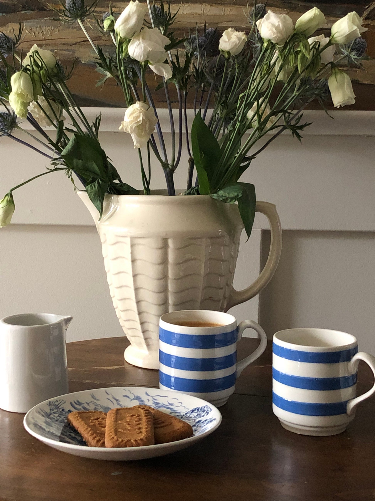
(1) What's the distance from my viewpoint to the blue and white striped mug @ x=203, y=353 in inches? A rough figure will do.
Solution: Roughly 32 in from the viewpoint.
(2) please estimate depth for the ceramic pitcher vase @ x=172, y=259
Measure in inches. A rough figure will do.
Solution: 37 in.
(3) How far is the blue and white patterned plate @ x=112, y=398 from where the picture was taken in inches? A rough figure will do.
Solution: That's 33 in.
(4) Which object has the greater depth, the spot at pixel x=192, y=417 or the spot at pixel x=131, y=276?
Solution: The spot at pixel x=131, y=276 is deeper.
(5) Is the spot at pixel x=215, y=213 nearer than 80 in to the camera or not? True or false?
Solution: true
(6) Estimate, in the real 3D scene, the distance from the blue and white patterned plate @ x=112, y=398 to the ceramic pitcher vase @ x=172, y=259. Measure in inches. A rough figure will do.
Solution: Just about 7 in.
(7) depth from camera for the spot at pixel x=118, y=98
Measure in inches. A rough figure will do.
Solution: Estimated at 51 in.
